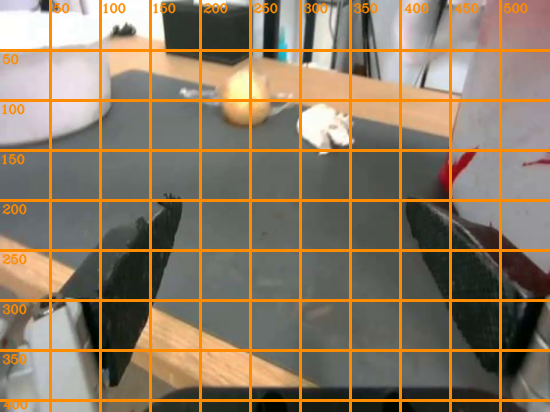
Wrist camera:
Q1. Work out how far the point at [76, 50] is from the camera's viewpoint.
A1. Approximately 354 millimetres.

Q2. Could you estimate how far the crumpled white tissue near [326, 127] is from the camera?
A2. Approximately 411 millimetres.

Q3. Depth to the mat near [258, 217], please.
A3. Approximately 291 millimetres.

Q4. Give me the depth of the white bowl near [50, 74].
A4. It's about 342 millimetres away.

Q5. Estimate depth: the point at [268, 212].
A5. The point at [268, 212] sits about 298 millimetres away.

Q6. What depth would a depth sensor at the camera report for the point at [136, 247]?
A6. Looks like 89 millimetres.

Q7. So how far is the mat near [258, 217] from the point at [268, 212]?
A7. Best guess: 13 millimetres.

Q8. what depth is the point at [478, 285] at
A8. About 84 millimetres.

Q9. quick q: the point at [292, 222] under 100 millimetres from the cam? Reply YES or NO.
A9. NO

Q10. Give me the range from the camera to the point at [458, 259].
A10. The camera is 93 millimetres from the point at [458, 259].

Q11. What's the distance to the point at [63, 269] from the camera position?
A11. Close to 234 millimetres.

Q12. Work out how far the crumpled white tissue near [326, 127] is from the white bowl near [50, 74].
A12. ~360 millimetres

